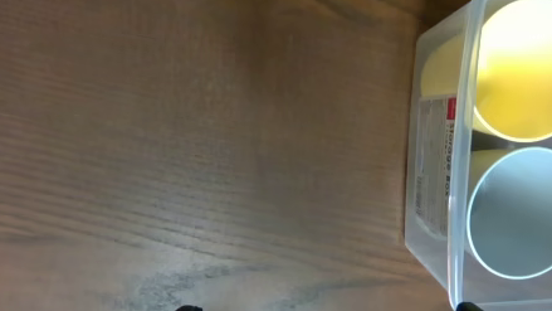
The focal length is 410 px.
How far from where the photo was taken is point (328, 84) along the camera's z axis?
289 mm

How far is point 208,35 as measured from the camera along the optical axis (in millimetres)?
280

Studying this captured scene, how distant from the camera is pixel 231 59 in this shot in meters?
0.28

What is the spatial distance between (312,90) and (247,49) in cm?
5.2

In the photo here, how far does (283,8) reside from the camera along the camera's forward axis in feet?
0.93

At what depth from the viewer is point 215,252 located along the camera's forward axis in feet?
0.96

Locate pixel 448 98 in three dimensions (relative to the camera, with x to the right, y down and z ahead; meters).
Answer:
(0.096, -0.032, 0.222)

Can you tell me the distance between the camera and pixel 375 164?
29.7 cm

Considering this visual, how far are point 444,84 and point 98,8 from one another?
217 millimetres

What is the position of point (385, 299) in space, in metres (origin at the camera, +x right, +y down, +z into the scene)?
(0.086, 0.113, 0.307)

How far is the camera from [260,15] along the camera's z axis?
0.923 feet

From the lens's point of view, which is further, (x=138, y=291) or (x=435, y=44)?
(x=138, y=291)

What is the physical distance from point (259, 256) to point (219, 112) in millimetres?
106

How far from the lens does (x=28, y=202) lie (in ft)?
0.92

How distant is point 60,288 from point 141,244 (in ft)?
0.20

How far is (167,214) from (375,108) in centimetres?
16.4

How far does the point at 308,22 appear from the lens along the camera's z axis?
0.932ft

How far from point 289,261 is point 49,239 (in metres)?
0.16

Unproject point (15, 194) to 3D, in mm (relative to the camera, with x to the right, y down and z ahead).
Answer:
(-166, 26, 278)
